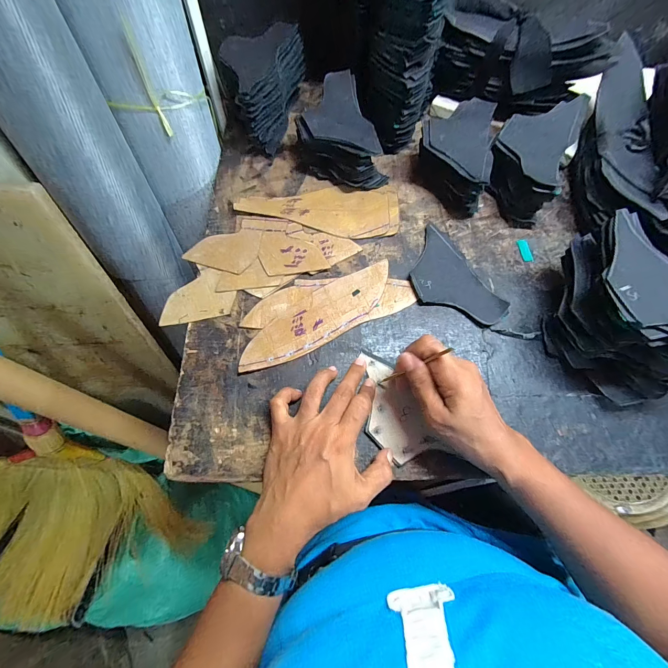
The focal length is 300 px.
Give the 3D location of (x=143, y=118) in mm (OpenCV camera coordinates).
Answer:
(-230, -260, 367)

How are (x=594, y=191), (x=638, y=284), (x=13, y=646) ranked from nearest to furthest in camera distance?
(x=638, y=284) → (x=594, y=191) → (x=13, y=646)

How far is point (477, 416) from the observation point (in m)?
0.24

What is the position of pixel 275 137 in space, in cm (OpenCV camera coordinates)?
(-8.7, -29.3, 45.3)

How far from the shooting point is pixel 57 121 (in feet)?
1.01

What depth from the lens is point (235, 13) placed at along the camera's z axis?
476mm

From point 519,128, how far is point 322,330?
36.3cm

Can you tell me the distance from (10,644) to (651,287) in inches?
46.85

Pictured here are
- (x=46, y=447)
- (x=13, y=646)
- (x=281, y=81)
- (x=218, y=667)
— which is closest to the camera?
(x=218, y=667)

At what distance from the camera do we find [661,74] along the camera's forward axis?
0.39 m

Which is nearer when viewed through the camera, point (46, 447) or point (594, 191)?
point (594, 191)

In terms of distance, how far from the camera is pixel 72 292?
1.369 ft

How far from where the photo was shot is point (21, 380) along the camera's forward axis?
0.37 meters

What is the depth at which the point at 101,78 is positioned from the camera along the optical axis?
33.7 cm

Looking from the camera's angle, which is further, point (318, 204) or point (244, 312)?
point (318, 204)

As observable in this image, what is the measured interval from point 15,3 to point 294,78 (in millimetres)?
306

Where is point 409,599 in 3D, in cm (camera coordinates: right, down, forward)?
(5.0, 17.6, 20.1)

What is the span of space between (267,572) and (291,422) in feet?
0.37

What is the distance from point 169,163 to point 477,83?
1.457 feet

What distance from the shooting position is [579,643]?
166mm

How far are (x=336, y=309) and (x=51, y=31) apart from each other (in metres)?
0.37

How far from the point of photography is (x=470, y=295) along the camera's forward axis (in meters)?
0.37
